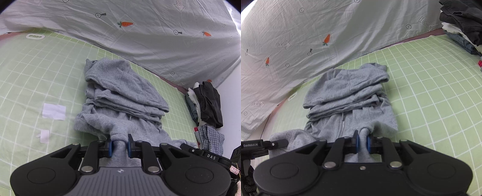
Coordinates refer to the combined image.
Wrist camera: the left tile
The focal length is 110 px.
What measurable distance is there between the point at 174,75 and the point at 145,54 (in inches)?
10.75

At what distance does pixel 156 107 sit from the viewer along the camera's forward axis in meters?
0.381

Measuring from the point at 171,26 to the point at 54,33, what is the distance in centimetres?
59.5

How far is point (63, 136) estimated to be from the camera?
216mm

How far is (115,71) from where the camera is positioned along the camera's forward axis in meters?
0.348

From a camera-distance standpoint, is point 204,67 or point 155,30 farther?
point 204,67

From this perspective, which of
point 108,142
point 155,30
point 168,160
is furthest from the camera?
point 155,30

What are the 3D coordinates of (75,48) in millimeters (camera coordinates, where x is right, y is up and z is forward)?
(-193, 264, 403)

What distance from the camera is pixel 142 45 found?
1.775 ft

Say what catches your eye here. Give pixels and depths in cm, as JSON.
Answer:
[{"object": "white printed sheet", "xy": [150, 30], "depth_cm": 45.7}, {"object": "grey zip hoodie", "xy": [120, 93], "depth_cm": 32.0}, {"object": "checked garment", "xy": [211, 140], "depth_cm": 48.2}, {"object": "green gridded mat", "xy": [37, 72], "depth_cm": 25.2}]

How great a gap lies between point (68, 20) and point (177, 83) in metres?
0.805

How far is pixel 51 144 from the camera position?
0.194 meters

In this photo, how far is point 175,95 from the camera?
2.279 feet

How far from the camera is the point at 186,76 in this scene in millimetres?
687

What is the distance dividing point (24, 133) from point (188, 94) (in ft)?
3.006

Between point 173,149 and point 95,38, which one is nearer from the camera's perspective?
point 173,149

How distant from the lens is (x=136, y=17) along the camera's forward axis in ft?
1.314

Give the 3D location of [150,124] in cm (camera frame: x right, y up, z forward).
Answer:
(10.2, -4.7, 36.3)
